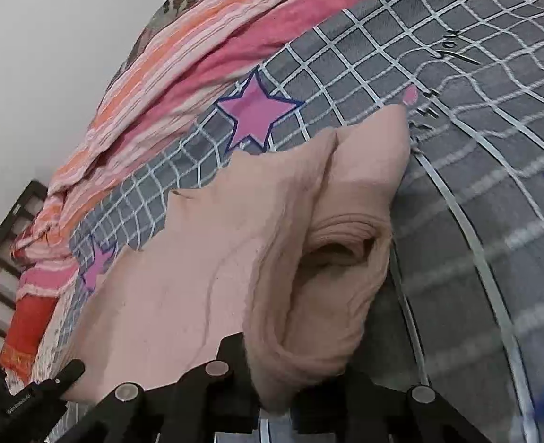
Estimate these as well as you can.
### Who's closer to the camera, point column 321, row 97 or point column 244, row 129?
point column 321, row 97

### How much more distant from the viewpoint is point column 442, row 28 than point column 394, row 270?
8.9 cm

### distance from point column 442, row 28 to point column 135, row 37?
62.9 cm

### For this image, determine the depth of point column 499, row 306.
8.9 cm

